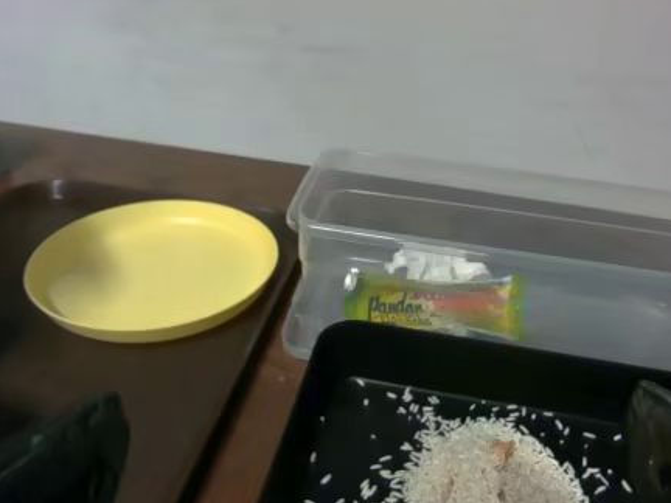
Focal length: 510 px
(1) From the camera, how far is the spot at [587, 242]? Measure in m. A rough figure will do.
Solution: 0.39 meters or so.
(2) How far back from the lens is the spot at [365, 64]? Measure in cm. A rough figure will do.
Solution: Roughly 55 centimeters from the viewpoint.
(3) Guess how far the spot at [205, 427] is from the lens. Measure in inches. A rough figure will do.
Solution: 11 inches, roughly.
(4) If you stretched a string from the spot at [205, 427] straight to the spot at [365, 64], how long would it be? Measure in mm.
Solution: Best guess: 415 millimeters.
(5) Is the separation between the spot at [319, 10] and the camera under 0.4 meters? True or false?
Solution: false
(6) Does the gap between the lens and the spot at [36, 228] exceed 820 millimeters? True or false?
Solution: false
